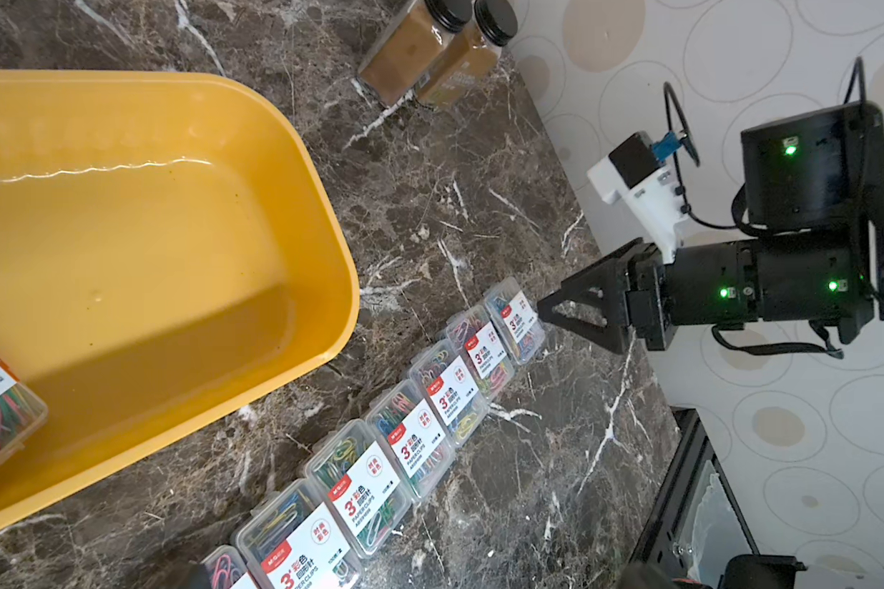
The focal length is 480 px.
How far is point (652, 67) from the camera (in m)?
0.601
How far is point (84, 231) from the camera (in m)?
0.262
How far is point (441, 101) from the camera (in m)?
0.487
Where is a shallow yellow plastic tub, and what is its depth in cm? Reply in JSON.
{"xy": [106, 217], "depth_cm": 27.0}
